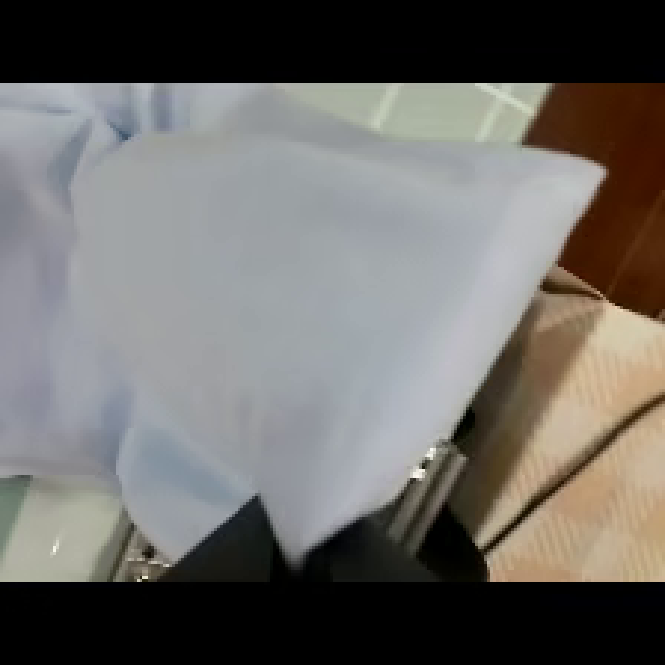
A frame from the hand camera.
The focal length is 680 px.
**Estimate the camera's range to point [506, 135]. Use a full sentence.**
Seen from the camera, point [506, 135] lies at a depth of 14.3 in.

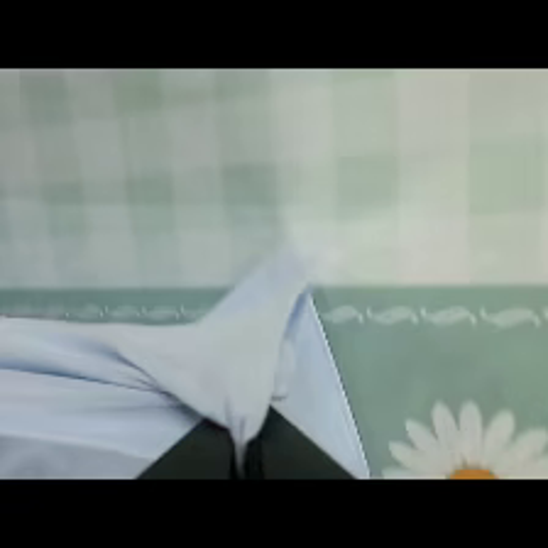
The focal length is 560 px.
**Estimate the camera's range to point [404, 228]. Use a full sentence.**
Seen from the camera, point [404, 228] lies at a depth of 13.8 in.

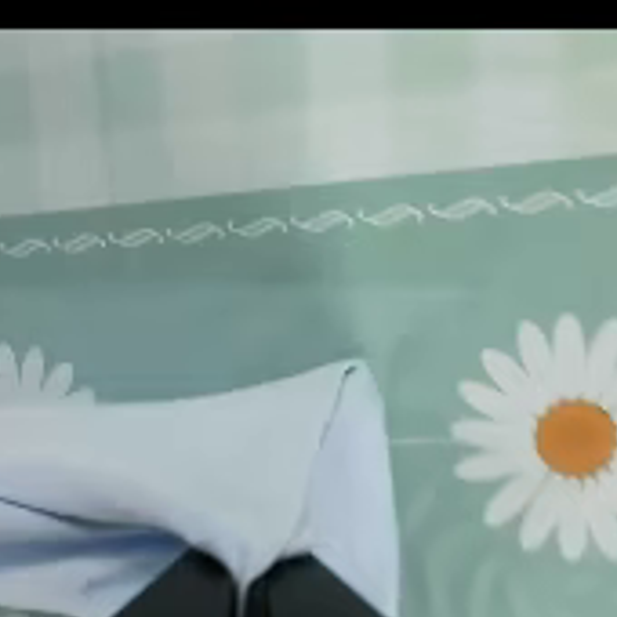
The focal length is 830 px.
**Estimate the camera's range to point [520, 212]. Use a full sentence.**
Seen from the camera, point [520, 212] lies at a depth of 16.3 in.

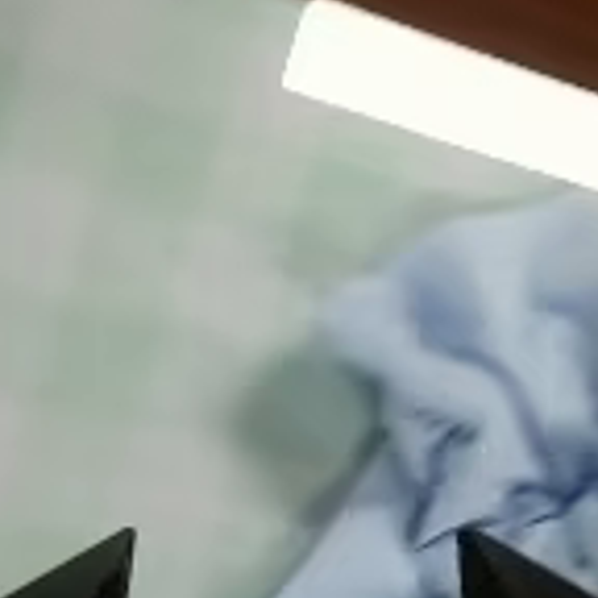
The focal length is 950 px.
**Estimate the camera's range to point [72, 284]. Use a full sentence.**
Seen from the camera, point [72, 284] lies at a depth of 13.8 in.

